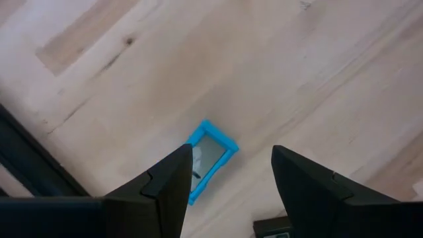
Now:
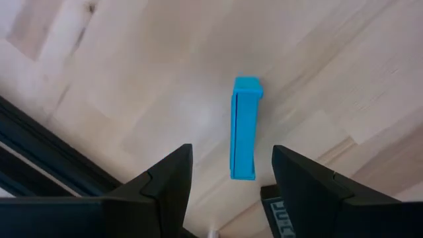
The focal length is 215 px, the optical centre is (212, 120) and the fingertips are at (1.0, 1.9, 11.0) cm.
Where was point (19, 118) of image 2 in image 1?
[17, 129]
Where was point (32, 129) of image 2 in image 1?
[25, 141]
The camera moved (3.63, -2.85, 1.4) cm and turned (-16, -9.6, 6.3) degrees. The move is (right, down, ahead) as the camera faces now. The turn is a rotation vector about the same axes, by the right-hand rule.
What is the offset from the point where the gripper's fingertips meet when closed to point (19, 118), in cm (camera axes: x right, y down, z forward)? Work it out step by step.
In image 1: (17, 129)
Lens distortion: small
Corrected for the turn = (17, 129) rotated by (16, 9.6, -6.3) degrees = (71, 88)
Disparity in x = 71 - 19 = 52 px
Pixels from centre = 71 - 212 = -141 px
Depth = (focal length · move right - pixels from centre · move ahead) / disparity = (215 · 3.63 - (-141) · 1.4) / 52 = (780.45 - (-197.4)) / 52 = 977.85 / 52 = 18.8 cm
Right of the camera ≈ -17.2 cm
Down from the camera ≈ -0.2 cm
From the fingertips = (right, down, depth) - fingertips = (-17.2, -0.2, 18.8) - (1.0, 1.9, 11.0) = (-18.2, -2.1, 7.8) cm
Would closing now pinch that exact spot? no
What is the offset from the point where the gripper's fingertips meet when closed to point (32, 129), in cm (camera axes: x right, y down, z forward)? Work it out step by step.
In image 1: (25, 141)
Lens distortion: small
Corrected for the turn = (25, 141) rotated by (16, 9.6, -6.3) degrees = (81, 98)
Disparity in x = 81 - 32 = 49 px
Pixels from centre = 81 - 212 = -131 px
Depth = (focal length · move right - pixels from centre · move ahead) / disparity = (215 · 3.63 - (-131) · 1.4) / 49 = (780.45 - (-183.4)) / 49 = 963.85 / 49 = 19.7 cm
Right of the camera ≈ -16.8 cm
Down from the camera ≈ 0.8 cm
From the fingertips = (right, down, depth) - fingertips = (-16.8, 0.8, 19.7) - (1.0, 1.9, 11.0) = (-17.8, -1.1, 8.7) cm
Would closing now pinch that exact spot? no
